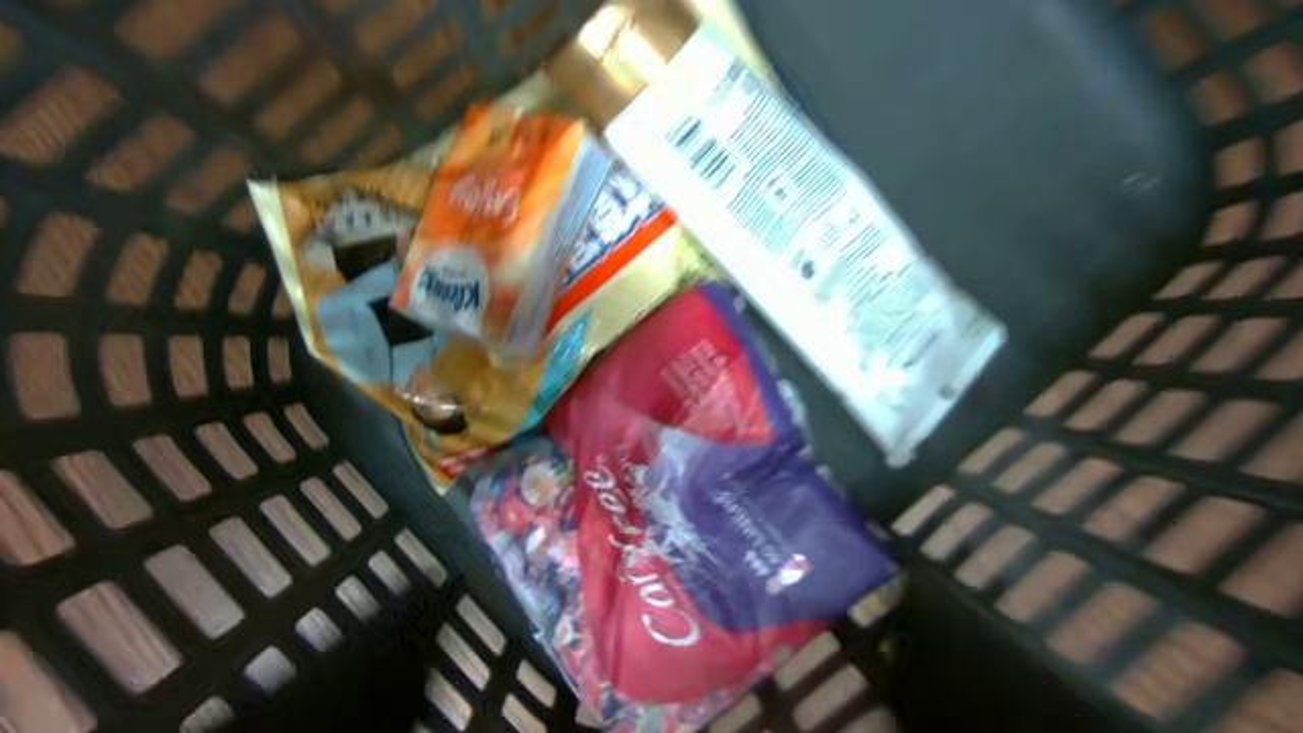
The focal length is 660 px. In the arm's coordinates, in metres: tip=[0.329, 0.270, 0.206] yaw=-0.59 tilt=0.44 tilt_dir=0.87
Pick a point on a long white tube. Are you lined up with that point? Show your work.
Long white tube: at (805, 227)
Going straight down, the gripper lands at: (630, 458)
Error right in the image ≈ 0.061 m
Error up in the image ≈ 0.082 m
Image right, in the arm's axes = (cos(yaw), sin(yaw)) = (cos(-0.59), sin(-0.59)) = (0.831, -0.556)
Image up, in the arm's axes = (-sin(yaw), cos(yaw)) = (0.556, 0.831)
Move = error right * image right + error up * image up = 0.061 * (0.831, -0.556) + 0.082 * (0.556, 0.831) = (0.096, 0.034) m
New position = tip + move = (0.329, 0.270) + (0.096, 0.034) = (0.425, 0.304) m
Length of the move = sqrt(0.096^2 + 0.034^2) = 0.102 m
Lined up (within 0.02 m)? 0.102 >= 0.02, so no
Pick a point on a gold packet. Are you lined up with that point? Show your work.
Gold packet: at (369, 306)
Going straight down, the gripper lands at: (630, 458)
Error right in the image ≈ -0.091 m
Error up in the image ≈ 0.051 m
Image right, in the arm's axes = (cos(yaw), sin(yaw)) = (cos(-0.59), sin(-0.59)) = (0.831, -0.556)
Image up, in the arm's axes = (-sin(yaw), cos(yaw)) = (0.556, 0.831)
Move = error right * image right + error up * image up = -0.091 * (0.831, -0.556) + 0.051 * (0.556, 0.831) = (-0.047, 0.093) m
New position = tip + move = (0.329, 0.270) + (-0.047, 0.093) = (0.282, 0.363) m
Length of the move = sqrt((-0.047)^2 + 0.093^2) = 0.104 m
Lined up (within 0.02 m)? 0.104 >= 0.02, so no
